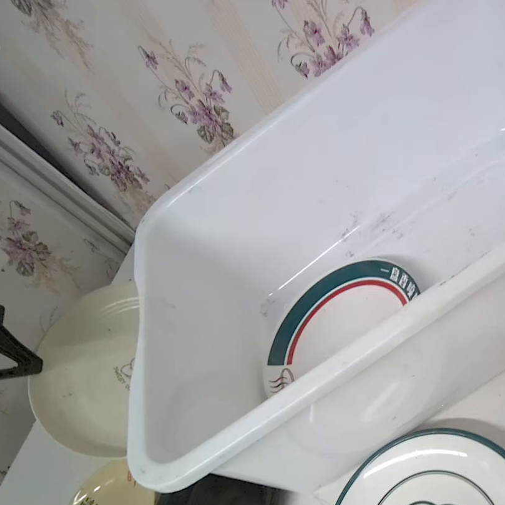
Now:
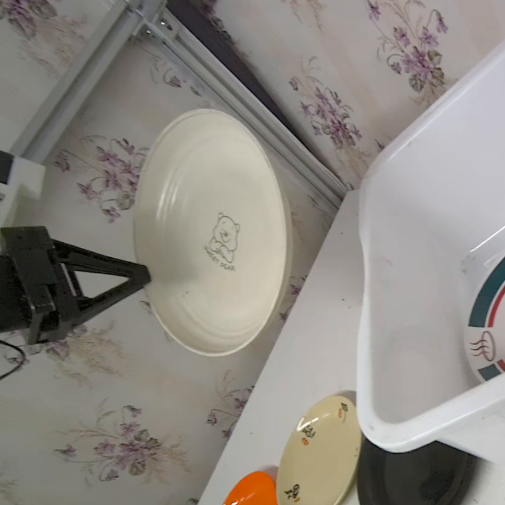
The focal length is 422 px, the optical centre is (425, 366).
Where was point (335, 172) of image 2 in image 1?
[119, 215]
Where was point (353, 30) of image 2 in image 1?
[128, 74]
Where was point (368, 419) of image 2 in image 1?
[139, 463]
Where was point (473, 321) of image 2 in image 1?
[272, 360]
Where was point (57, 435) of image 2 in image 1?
out of view
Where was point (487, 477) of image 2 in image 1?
out of view
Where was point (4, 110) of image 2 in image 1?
out of view
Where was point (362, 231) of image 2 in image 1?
[139, 275]
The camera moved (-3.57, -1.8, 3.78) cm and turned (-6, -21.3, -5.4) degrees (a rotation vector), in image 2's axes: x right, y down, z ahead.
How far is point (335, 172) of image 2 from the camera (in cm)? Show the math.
In image 1: (119, 215)
Lens distortion: small, but non-square pixels can throw off triangulation
Depth ≈ 83.8 cm
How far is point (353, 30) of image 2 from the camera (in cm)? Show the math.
In image 1: (128, 74)
Lens distortion: small, but non-square pixels can throw off triangulation
Depth ≈ 57.4 cm
